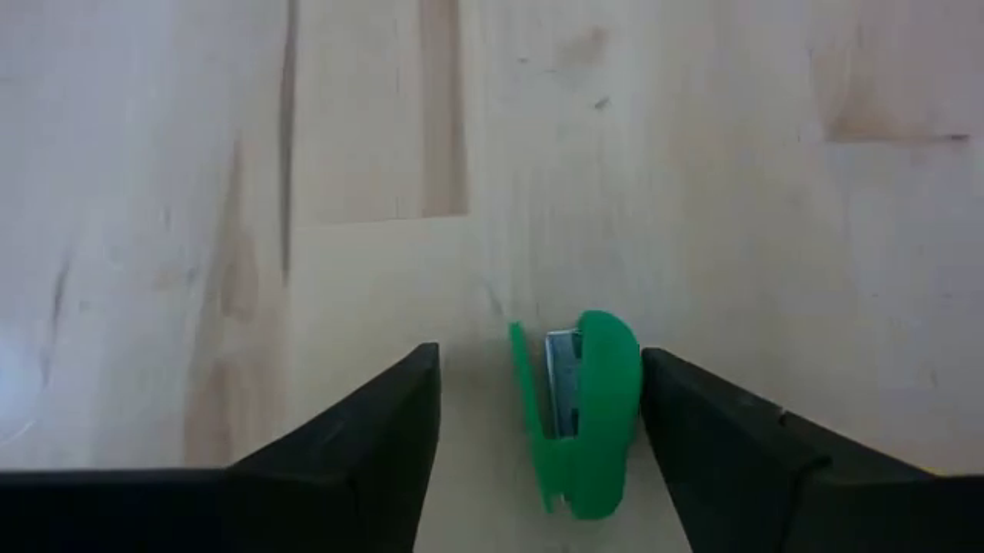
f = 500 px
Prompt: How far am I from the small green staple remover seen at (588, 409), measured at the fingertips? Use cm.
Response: About 1.7cm

